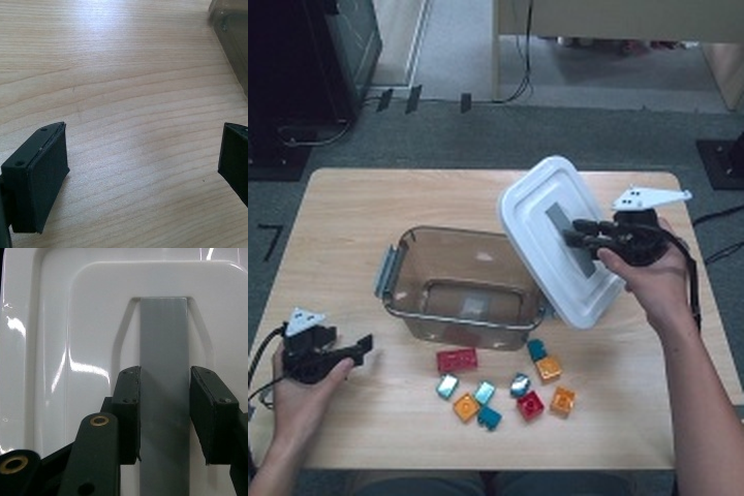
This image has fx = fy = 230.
distance from camera to the lid located at x=57, y=325? (Unit: centimetres)
Answer:
14.3
Judge whether the grey handle strip located at x=163, y=341 lies more than 21 centimeters away from the camera.
Answer:
No.
depth check: the spot at x=204, y=357 vs the spot at x=210, y=456, which is farther
Answer:
spot at x=204, y=357
What's the distance from my viewpoint to the spot at x=172, y=425? (Unit: centimetres)
Answer:
10.5
Estimate the real-world distance between the grey handle strip located at x=163, y=341 and the lid located at x=57, y=325. (Unit: centimetres)
Answer:
6.8
Estimate depth: the spot at x=12, y=420. (Unit: centimetres)
Answer:
12.1
How far from the camera would you say the spot at x=23, y=397 is? (Unit: centimetres)
Answer:
12.4
If I'm looking through this camera, how far away is the spot at x=22, y=337? (Unit: centimetres)
Answer:
13.2
